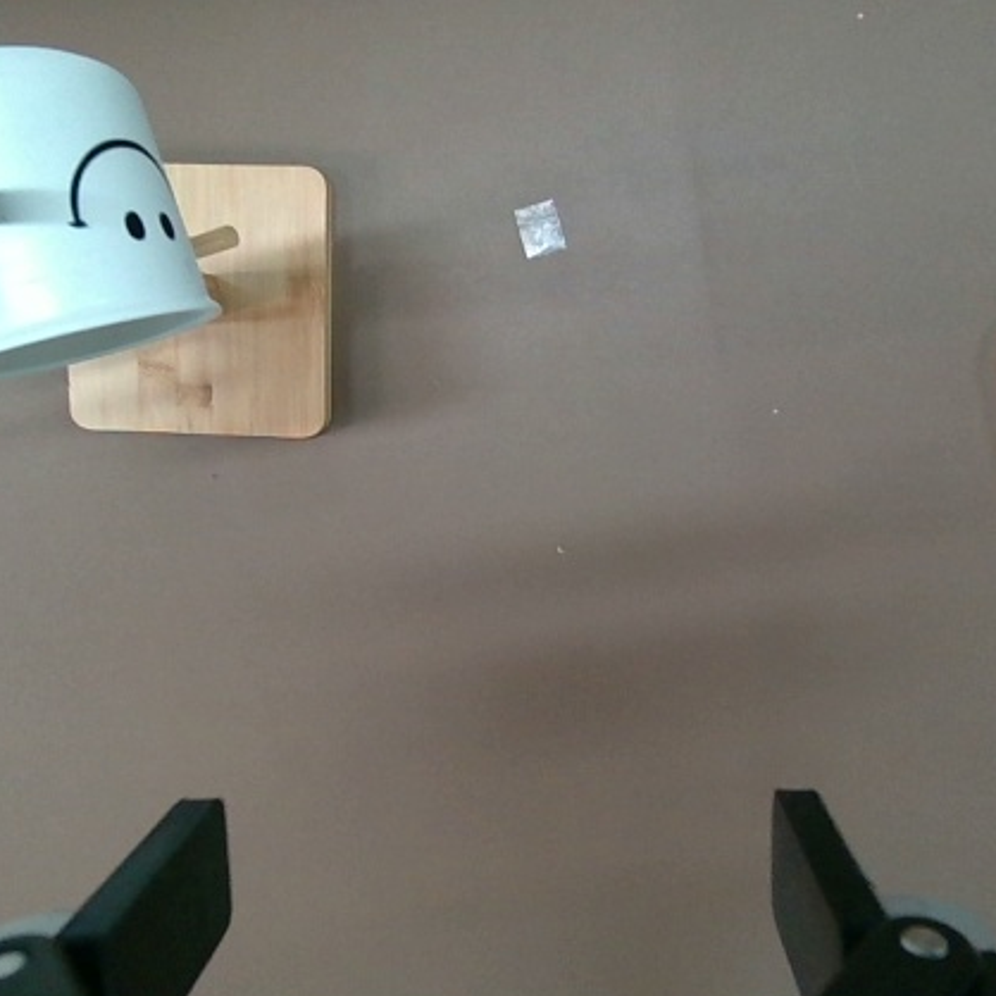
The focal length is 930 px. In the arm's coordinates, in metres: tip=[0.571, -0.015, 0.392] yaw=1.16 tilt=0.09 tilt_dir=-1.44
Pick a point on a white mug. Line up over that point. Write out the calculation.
White mug: at (41, 251)
Spot straight below the gripper: (598, 480)
Offset right in the picture: about -0.152 m
Offset up in the picture: about 0.113 m
Picture right, in the arm's axes = (cos(yaw), sin(yaw)) = (cos(1.16), sin(1.16)) = (0.399, 0.917)
Picture up, in the arm's axes = (-sin(yaw), cos(yaw)) = (-0.917, 0.399)
Move = offset right * picture right + offset up * picture up = -0.152 * (0.399, 0.917) + 0.113 * (-0.917, 0.399) = (-0.164, -0.094) m
Goal = tip + move = (0.571, -0.015) + (-0.164, -0.094) = (0.407, -0.109) m
Length of the move = sqrt((-0.164)^2 + (-0.094)^2) = 0.189 m
Lined up to begin with (within 0.02 m)? 0.189 >= 0.02, so no
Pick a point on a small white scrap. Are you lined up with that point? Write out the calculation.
Small white scrap: at (539, 222)
Spot straight below the gripper: (598, 480)
Offset right in the picture: about -0.032 m
Offset up in the picture: about 0.153 m
Picture right, in the arm's axes = (cos(yaw), sin(yaw)) = (cos(1.16), sin(1.16)) = (0.399, 0.917)
Picture up, in the arm's axes = (-sin(yaw), cos(yaw)) = (-0.917, 0.399)
Move = offset right * picture right + offset up * picture up = -0.032 * (0.399, 0.917) + 0.153 * (-0.917, 0.399) = (-0.153, 0.032) m
Goal = tip + move = (0.571, -0.015) + (-0.153, 0.032) = (0.418, 0.017) m
Length of the move = sqrt((-0.153)^2 + 0.032^2) = 0.156 m
Lined up (within 0.02 m)? 0.156 >= 0.02, so no
